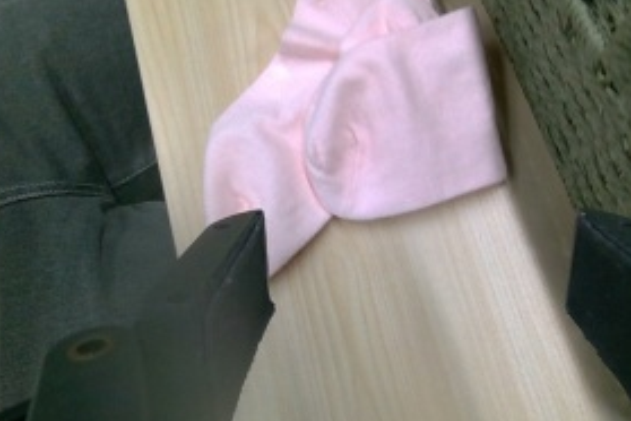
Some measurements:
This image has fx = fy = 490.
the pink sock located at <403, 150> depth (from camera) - 22.0 cm
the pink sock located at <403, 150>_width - 8.5 cm
